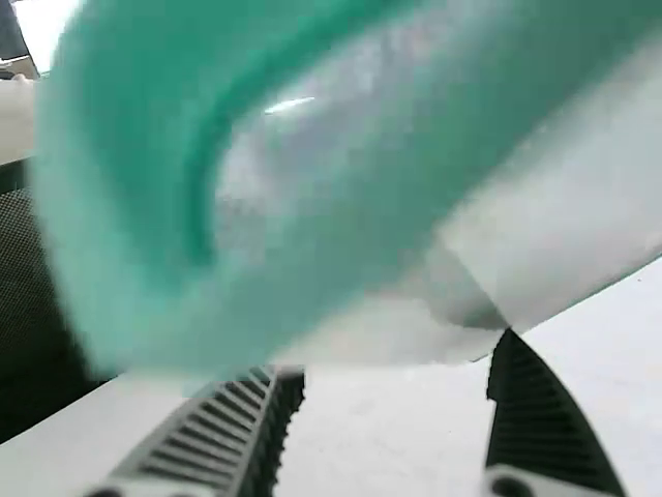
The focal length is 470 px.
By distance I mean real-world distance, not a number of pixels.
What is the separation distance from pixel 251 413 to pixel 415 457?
1.002 feet

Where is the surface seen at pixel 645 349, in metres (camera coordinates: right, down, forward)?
(0.277, 0.089, 0.412)

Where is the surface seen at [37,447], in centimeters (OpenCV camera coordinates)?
(-30.7, 20.8, 48.7)

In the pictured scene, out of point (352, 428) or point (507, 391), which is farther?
point (352, 428)

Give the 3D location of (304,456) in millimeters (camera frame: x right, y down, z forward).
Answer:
(-23, 174, 392)

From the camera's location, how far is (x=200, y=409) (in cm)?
9.8

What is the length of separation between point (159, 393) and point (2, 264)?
267 mm

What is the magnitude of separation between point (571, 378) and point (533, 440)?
0.36 metres

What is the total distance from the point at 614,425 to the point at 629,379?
0.05m

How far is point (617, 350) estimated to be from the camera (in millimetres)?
419

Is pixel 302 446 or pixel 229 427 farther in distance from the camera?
pixel 302 446

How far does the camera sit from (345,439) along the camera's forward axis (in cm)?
39.6

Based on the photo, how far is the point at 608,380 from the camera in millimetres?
391

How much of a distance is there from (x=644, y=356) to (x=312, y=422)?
0.29 m

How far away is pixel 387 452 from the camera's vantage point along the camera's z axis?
0.37m

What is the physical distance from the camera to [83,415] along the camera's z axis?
0.52 m

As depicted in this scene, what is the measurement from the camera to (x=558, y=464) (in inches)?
3.21

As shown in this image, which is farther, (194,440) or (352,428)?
(352,428)

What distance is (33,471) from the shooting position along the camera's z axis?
45.6cm

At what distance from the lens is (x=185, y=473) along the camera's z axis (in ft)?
0.27

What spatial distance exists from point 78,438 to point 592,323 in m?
0.53
